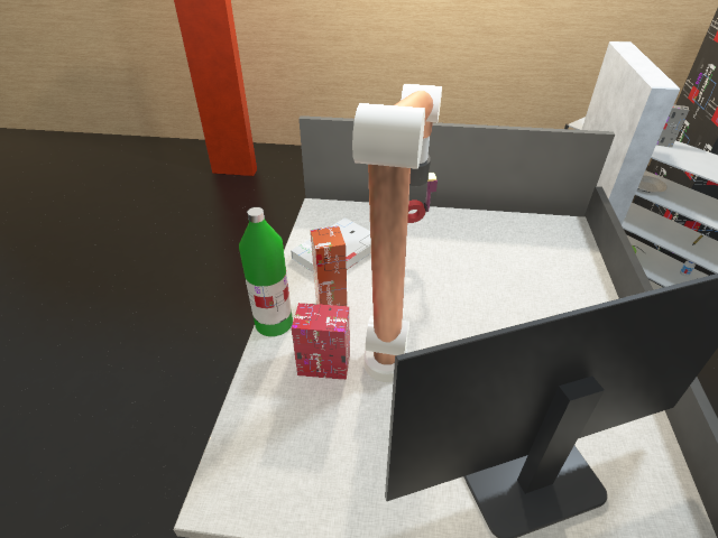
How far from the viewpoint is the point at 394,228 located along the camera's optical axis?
68.4 cm

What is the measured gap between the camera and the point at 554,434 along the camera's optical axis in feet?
2.272

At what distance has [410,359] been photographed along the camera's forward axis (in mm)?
513

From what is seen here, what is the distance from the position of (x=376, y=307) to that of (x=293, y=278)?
43.8 cm

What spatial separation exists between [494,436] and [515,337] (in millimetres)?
221

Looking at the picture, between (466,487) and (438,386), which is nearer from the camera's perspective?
(438,386)

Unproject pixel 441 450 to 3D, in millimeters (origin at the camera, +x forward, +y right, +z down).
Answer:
(672, 115, 253)

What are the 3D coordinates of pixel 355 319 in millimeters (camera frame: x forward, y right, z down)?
(1135, -9, 120)

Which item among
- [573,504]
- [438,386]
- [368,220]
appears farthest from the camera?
[368,220]

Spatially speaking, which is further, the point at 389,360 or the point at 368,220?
the point at 368,220

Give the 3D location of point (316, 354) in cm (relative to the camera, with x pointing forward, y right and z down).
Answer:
(96.0, -8.4, 17.1)

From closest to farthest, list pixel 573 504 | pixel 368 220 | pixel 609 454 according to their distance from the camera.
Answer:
pixel 573 504 < pixel 609 454 < pixel 368 220

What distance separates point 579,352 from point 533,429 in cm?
17.3

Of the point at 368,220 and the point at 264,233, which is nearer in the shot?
the point at 264,233

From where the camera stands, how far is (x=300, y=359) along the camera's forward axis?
975 mm

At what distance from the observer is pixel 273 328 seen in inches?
42.47

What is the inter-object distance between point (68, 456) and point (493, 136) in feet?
6.253

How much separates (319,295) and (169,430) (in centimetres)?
122.3

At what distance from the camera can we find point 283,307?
3.463ft

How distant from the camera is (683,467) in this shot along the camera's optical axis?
0.858 meters

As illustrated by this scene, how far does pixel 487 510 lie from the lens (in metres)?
0.792

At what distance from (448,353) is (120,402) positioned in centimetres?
190.4

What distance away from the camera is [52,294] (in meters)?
2.519
